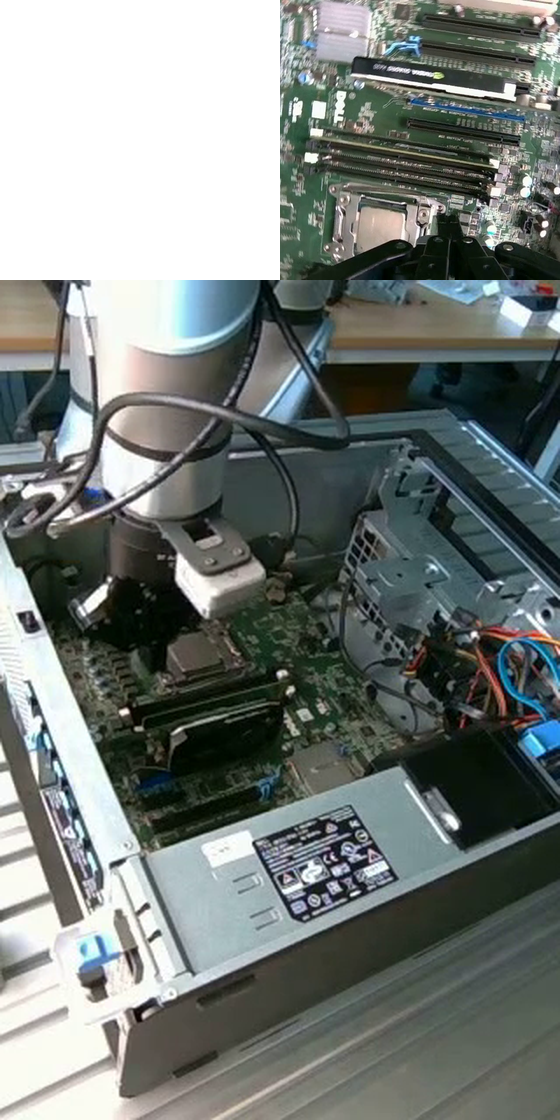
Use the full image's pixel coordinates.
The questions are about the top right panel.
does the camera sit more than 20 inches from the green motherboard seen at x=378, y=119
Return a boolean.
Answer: false
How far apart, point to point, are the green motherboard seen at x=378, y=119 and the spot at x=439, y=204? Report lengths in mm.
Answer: 90 millimetres
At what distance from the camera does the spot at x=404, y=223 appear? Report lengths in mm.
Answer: 199 millimetres
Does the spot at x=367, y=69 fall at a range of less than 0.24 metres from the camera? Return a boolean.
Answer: true
